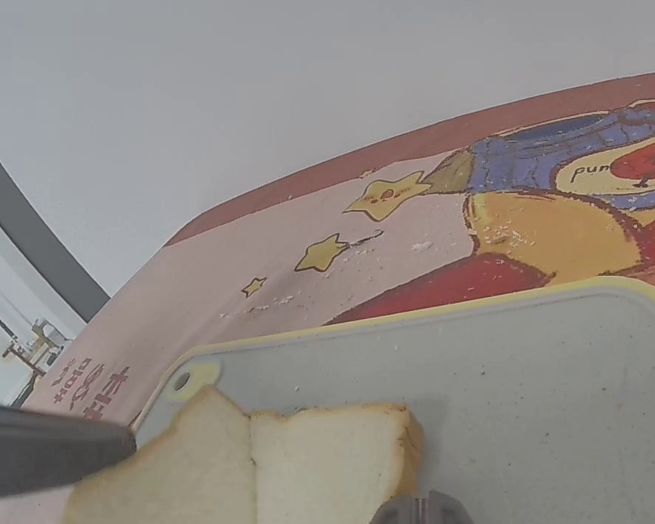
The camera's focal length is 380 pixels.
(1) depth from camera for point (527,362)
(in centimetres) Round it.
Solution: 10 centimetres
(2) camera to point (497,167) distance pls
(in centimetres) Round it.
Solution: 22 centimetres
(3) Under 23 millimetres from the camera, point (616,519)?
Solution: No
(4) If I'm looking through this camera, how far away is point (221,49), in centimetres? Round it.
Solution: 46 centimetres
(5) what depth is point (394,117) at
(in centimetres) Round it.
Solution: 40 centimetres
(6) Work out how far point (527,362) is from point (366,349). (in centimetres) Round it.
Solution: 6 centimetres
